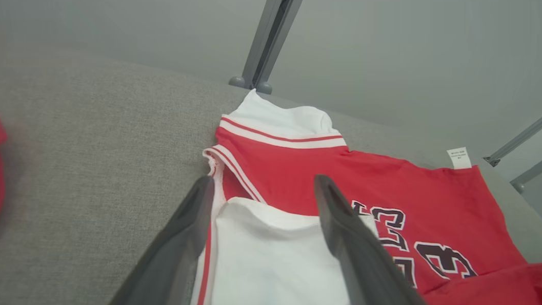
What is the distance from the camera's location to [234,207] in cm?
18.2

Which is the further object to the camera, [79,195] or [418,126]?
[418,126]

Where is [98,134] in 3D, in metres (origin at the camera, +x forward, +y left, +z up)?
(0.206, 0.143, 0.015)

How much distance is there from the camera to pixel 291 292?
0.160 metres

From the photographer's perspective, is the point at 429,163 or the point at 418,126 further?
the point at 418,126

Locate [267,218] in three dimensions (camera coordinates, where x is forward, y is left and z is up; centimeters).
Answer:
(18.3, 0.2, -4.9)

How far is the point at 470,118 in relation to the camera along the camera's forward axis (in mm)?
838

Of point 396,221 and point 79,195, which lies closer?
point 79,195

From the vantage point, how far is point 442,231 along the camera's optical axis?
271 millimetres

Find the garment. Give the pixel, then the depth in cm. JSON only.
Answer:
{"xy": [402, 189], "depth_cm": 30.2}

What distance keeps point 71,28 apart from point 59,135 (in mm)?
457

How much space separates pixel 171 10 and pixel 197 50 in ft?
0.301

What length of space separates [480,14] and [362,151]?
1.847ft

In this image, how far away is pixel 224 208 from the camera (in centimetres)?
18.3

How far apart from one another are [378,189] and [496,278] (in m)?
0.139

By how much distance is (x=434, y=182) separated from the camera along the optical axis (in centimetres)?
34.1

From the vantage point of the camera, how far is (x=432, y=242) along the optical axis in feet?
0.819

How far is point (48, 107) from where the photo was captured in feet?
0.679
